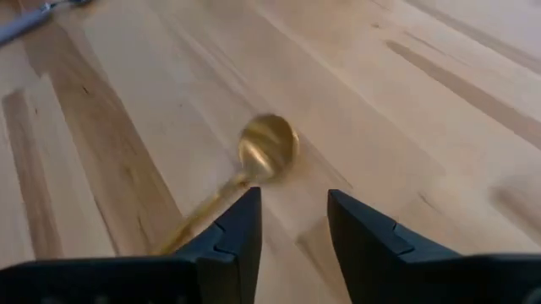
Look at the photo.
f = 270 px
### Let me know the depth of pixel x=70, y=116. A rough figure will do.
21 cm

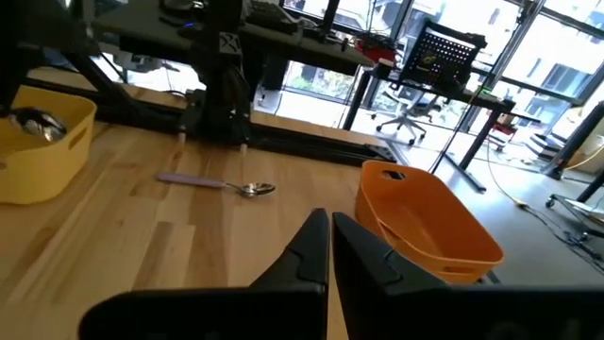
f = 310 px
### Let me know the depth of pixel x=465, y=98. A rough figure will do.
235 cm

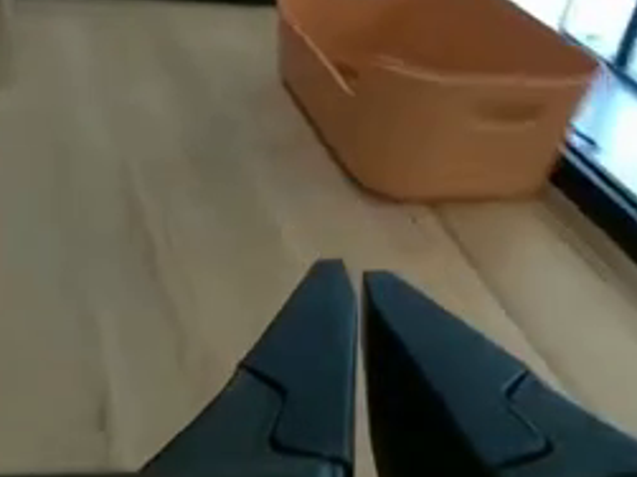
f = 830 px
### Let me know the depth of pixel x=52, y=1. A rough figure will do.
59 cm

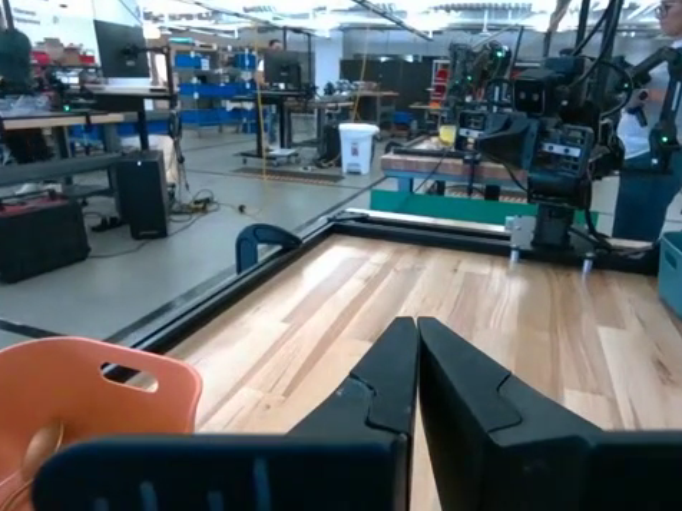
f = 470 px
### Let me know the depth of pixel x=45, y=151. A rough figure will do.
390 cm

